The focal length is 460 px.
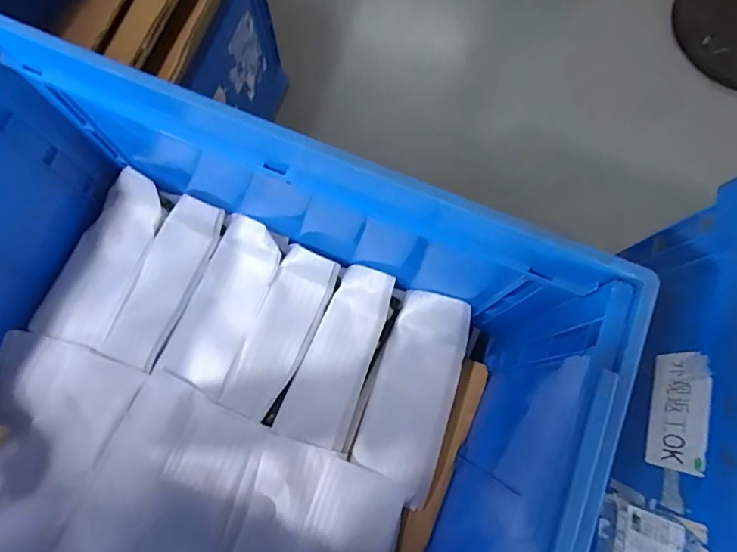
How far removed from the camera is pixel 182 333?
1.963ft

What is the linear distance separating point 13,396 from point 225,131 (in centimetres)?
45.1

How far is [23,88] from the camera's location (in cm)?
44.0

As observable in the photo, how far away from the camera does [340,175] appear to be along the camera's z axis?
14.54 inches

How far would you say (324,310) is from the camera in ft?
1.968

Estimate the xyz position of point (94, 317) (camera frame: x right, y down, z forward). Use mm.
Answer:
(-359, 54, 604)

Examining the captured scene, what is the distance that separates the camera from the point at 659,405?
446 millimetres

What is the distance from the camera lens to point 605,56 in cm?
163.5

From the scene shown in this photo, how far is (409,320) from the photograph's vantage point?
0.594 metres

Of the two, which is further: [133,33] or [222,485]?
[133,33]

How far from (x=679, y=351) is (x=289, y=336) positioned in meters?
0.428

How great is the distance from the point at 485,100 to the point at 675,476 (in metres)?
1.689

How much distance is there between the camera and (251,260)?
0.602 meters

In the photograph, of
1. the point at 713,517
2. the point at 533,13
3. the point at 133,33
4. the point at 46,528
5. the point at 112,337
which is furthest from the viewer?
the point at 533,13

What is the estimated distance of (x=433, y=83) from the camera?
183.1cm

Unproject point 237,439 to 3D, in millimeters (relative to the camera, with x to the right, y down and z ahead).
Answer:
(-160, 200, 563)

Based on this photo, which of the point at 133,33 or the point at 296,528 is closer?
the point at 296,528

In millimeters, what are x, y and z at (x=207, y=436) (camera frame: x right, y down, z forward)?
(-195, 195, 560)

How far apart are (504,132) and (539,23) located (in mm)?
406

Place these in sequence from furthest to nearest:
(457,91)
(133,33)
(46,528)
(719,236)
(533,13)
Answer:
(457,91)
(533,13)
(133,33)
(46,528)
(719,236)

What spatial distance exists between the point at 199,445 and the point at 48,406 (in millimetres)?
187

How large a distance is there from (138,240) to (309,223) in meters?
0.233

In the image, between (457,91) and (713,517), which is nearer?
(713,517)
